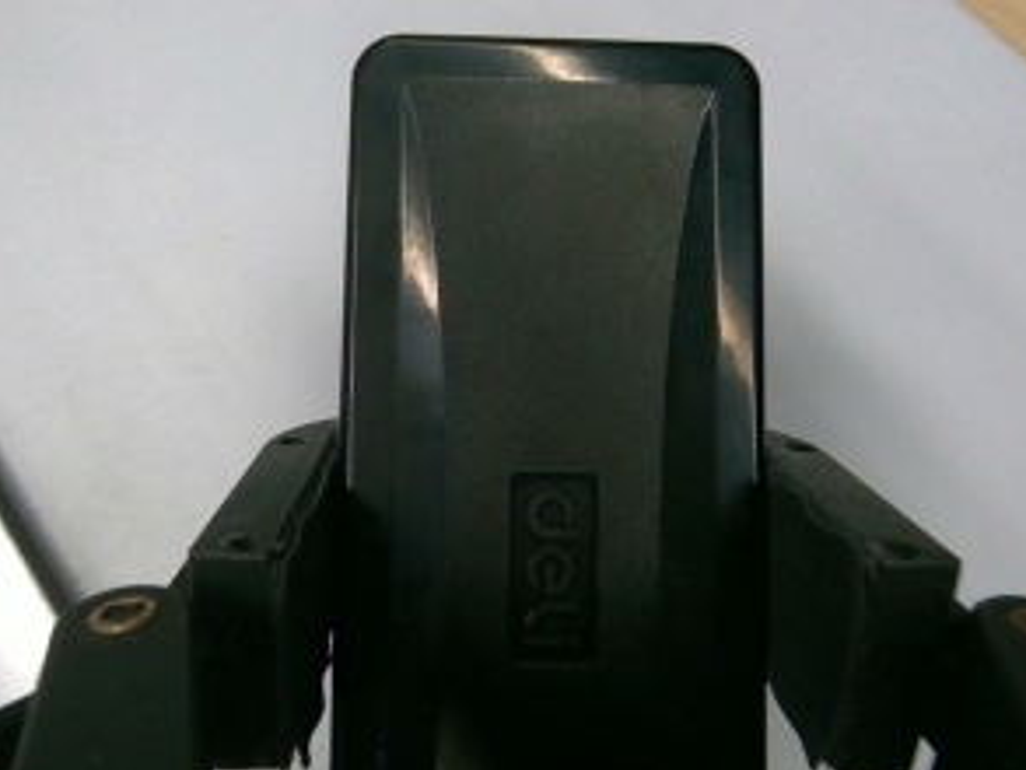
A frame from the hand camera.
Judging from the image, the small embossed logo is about 17 mm long.
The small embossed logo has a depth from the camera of 75 mm.
